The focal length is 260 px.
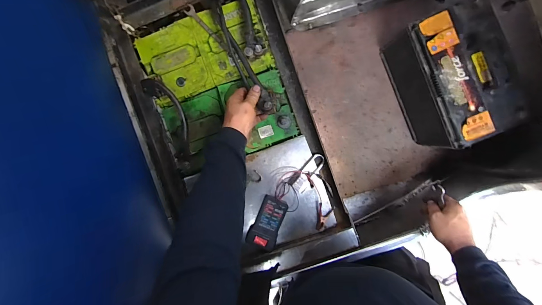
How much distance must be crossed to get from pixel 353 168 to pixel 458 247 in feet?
1.100

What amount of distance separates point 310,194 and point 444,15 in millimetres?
470

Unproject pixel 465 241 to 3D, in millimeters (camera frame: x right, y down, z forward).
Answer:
(371, 170, 502)

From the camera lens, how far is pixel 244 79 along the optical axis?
579mm

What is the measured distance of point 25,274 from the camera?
334mm

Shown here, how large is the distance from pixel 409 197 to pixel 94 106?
823 millimetres

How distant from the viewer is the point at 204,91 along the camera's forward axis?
0.610 meters

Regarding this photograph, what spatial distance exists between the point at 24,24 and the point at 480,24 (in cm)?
80.1

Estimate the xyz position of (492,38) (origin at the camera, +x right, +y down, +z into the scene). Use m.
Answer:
(0.444, -0.228, 0.528)

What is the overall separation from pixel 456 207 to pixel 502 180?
0.598 feet

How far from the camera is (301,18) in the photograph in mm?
773

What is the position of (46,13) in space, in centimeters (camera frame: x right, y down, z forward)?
(-34.9, -21.6, 41.0)

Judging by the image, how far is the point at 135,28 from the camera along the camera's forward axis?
2.022 feet

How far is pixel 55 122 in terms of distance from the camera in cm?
41.3

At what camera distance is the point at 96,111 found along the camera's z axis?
18.87 inches

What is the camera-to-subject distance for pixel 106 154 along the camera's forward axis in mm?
487

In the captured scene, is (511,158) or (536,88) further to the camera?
(511,158)

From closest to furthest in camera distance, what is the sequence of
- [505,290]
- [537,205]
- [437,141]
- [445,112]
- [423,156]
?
[505,290] < [445,112] < [437,141] < [423,156] < [537,205]

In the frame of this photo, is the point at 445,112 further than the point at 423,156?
No

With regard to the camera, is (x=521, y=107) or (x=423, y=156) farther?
(x=423, y=156)

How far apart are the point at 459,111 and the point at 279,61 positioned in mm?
405

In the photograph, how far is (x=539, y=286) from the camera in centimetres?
131.2

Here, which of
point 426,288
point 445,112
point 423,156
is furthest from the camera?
point 423,156
